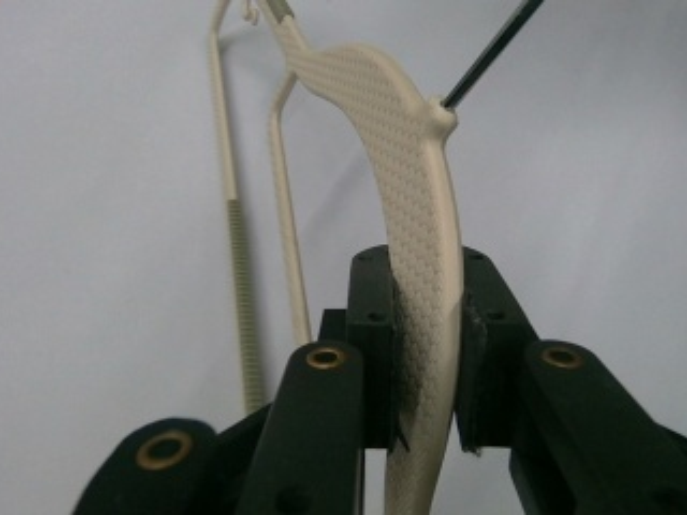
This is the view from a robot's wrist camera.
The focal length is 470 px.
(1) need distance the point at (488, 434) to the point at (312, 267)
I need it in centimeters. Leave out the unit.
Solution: 12.6
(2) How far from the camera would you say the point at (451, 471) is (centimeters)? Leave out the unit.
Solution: 15.0
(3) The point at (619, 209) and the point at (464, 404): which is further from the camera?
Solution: point at (619, 209)
